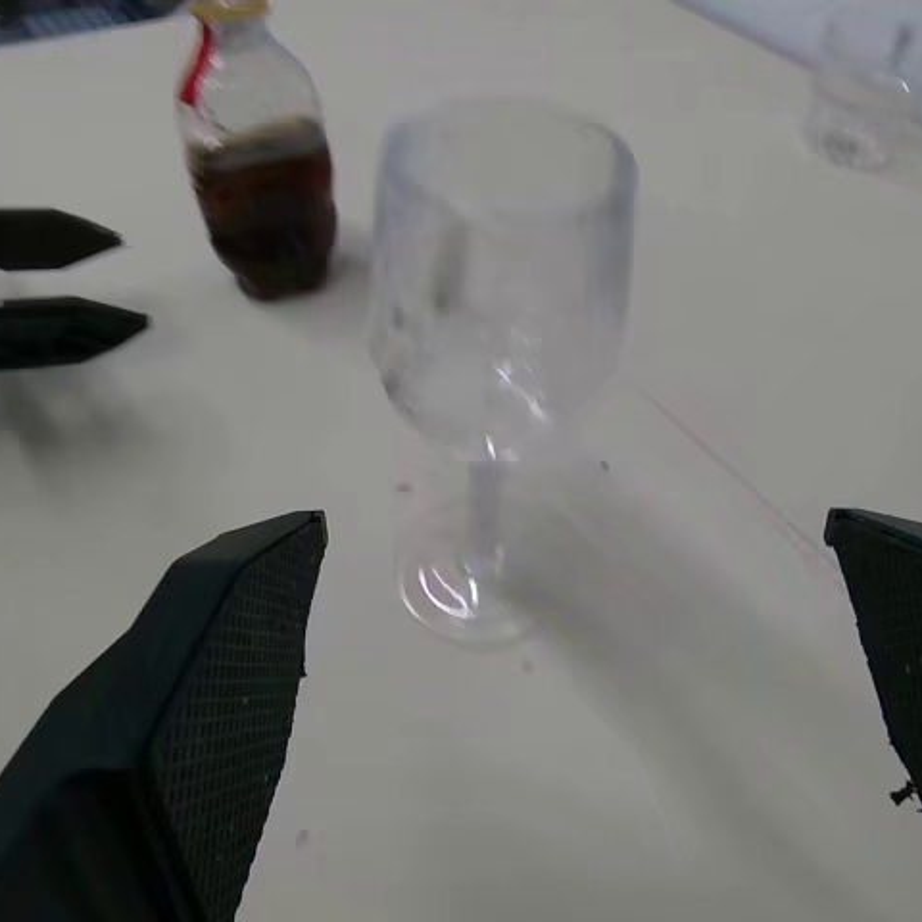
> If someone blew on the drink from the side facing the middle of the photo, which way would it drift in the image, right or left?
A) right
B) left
B)
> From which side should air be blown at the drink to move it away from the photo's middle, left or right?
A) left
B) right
B)
